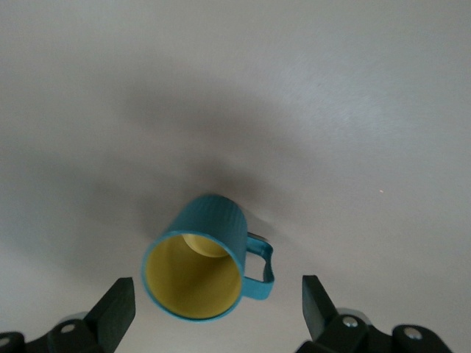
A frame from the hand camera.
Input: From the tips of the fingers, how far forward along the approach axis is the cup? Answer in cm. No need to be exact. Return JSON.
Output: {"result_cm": 13}
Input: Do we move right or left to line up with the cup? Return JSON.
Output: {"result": "left"}
